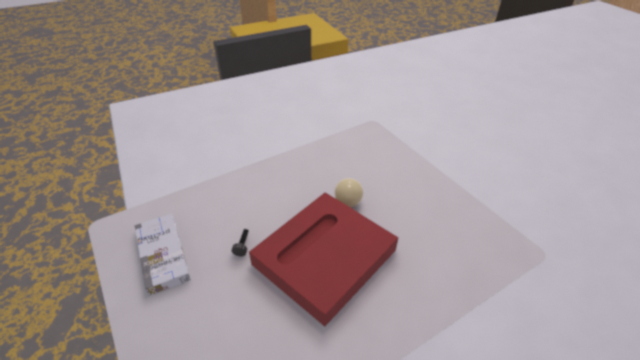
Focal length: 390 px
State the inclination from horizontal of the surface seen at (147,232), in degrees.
Approximately 0 degrees.
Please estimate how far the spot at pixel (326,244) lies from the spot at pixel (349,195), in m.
Approximately 0.085 m.
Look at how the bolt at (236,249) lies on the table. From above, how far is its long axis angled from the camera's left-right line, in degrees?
Approximately 83 degrees.
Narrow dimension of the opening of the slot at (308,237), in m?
Approximately 0.021 m.
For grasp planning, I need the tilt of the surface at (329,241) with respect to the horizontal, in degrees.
Approximately 0 degrees.
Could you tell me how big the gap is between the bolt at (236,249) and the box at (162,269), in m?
Approximately 0.053 m.
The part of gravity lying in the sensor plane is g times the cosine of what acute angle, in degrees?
Approximately 42 degrees.
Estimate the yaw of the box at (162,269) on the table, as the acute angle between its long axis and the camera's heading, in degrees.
Approximately 26 degrees.
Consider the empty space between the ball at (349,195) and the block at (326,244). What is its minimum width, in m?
Approximately 0.005 m.
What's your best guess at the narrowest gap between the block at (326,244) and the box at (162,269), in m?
Approximately 0.071 m.
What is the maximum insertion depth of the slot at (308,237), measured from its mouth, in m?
Approximately 0.009 m.
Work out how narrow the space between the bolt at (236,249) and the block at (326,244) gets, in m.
Approximately 0.012 m.
